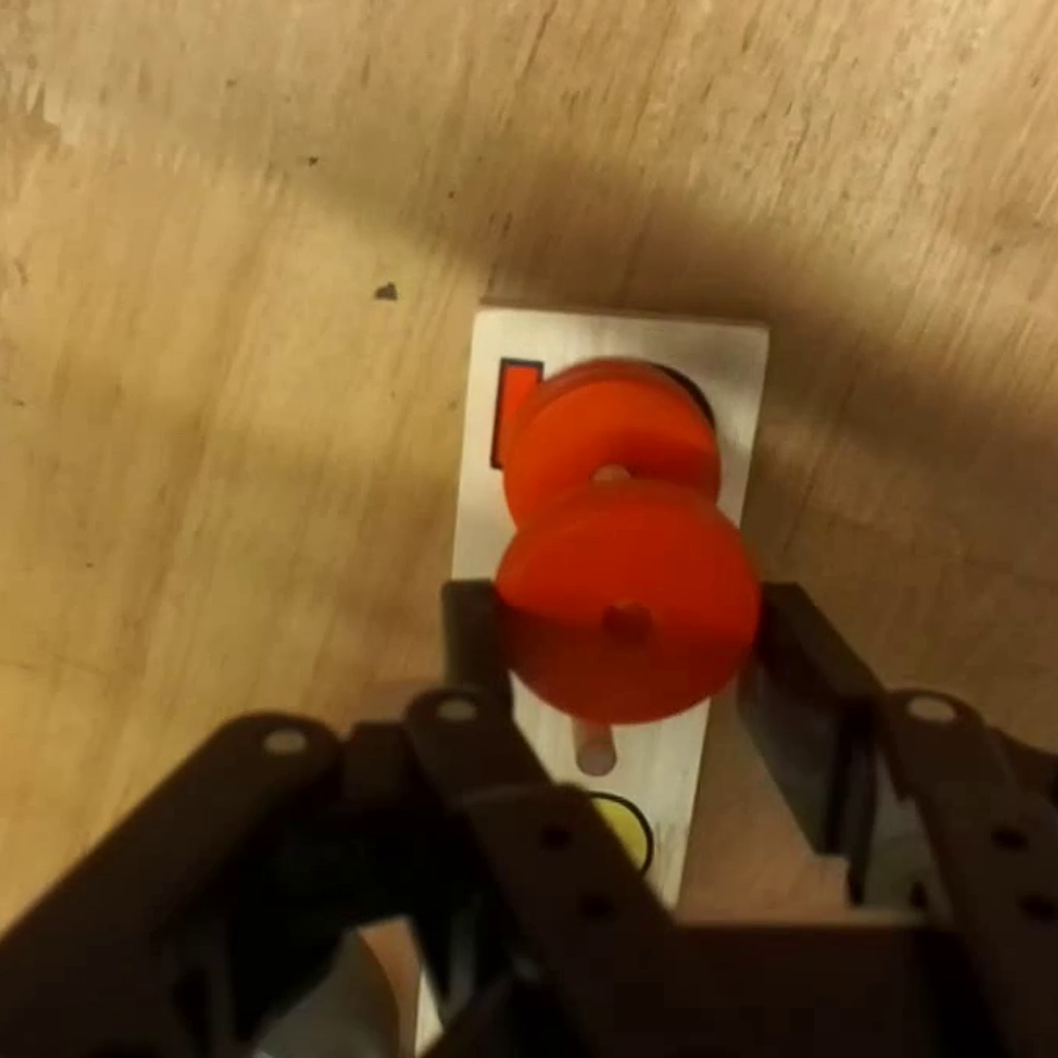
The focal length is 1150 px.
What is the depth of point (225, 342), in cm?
22.7
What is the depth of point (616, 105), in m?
0.207
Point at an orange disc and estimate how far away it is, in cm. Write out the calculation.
Pixel: (625, 576)
Opposite edges: (613, 482), (646, 721)
Span in pixels = √((646 - 613)² + (721 - 482)²) = 241 px
Physical span ≈ 3.5 cm
Distance = focal length × physical span / span in pixels = 1150 × 3.5 / 241 = 16.7 cm
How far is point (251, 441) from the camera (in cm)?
23.3
